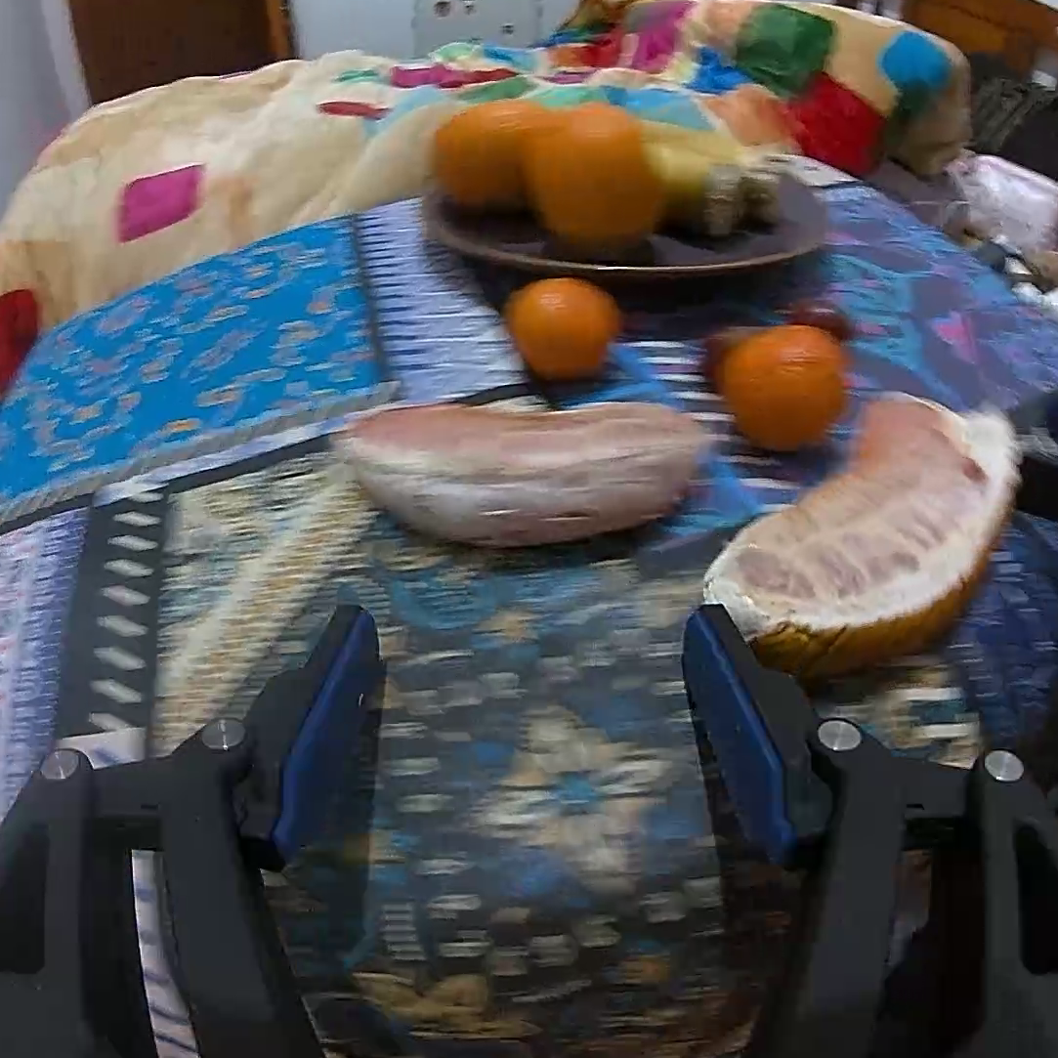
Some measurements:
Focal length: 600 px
Looking at the small orange @ (561,324) and the large orange @ (593,183), which would measure shorter in length if you took a ruler to it?
Answer:
The small orange.
Which way across the photo must the brown plate @ (805,223) be dragged so that it reaches the small orange @ (561,324)? Answer right or left.
Answer:
Left.
Would a person carrying the brown plate @ (805,223) over to the large orange @ (593,183) have to move it toward the right or the left side of the photo?
Answer:
Left.
